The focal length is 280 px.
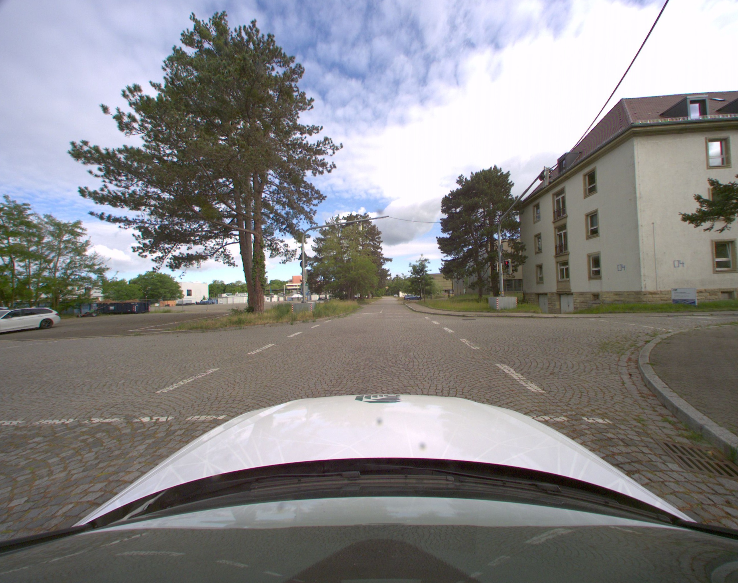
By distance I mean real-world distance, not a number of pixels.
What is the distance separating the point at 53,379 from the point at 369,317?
48.0ft

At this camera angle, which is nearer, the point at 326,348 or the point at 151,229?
the point at 326,348

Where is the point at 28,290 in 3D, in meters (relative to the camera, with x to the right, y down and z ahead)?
(-32.03, -0.11, 26.61)

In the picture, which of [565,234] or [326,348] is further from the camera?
[565,234]

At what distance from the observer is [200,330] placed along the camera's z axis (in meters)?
14.1

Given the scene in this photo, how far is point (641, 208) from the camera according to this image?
18443 millimetres

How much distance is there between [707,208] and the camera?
25.8 feet

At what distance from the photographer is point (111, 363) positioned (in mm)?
7354

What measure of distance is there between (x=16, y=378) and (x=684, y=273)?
31629 millimetres

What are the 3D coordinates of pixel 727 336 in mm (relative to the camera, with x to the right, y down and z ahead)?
(9640, 1184, 7269)

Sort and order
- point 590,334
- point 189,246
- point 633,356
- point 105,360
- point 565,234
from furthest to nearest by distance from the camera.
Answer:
point 565,234 > point 189,246 > point 590,334 > point 105,360 > point 633,356

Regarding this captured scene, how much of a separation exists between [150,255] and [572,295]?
113ft

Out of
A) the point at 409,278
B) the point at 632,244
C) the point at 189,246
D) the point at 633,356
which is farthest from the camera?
the point at 409,278

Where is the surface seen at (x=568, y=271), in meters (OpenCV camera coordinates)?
(20.68, -2.07, 28.28)

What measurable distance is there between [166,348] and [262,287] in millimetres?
10879

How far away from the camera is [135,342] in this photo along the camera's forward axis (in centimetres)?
1098

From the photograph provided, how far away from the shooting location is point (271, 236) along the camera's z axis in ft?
83.9

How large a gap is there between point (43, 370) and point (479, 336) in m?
11.9

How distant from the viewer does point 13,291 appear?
24.3m

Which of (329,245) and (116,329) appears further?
(329,245)

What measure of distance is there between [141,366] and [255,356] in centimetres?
257

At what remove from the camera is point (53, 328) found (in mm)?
19205

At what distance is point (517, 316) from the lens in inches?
643
